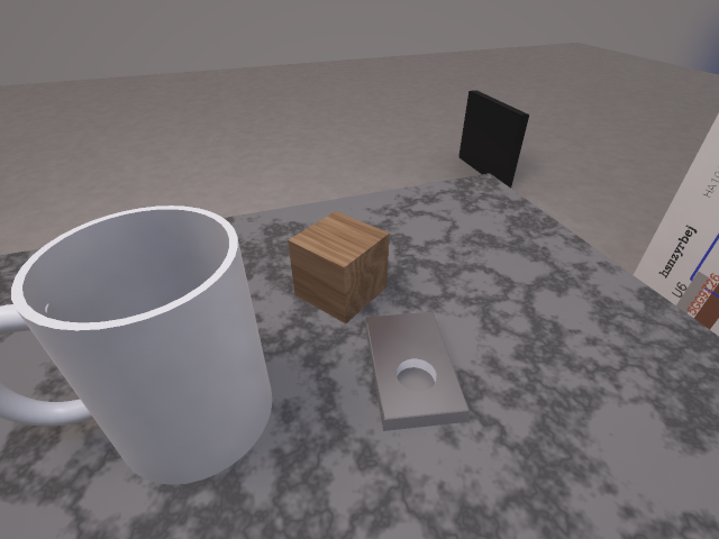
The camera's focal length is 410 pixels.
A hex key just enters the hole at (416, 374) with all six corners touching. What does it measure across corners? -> Roughly 0.8 in
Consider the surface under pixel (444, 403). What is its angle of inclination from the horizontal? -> Roughly 0°
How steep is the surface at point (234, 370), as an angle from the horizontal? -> Roughly 90°
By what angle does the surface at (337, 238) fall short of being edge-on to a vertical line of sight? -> Roughly 90°
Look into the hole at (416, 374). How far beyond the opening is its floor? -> Roughly 0.3 in
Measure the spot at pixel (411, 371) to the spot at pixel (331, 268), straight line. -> Roughly 2.8 in
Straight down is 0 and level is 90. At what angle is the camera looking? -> Roughly 52°
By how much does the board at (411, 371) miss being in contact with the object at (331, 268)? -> Roughly 0.5 in
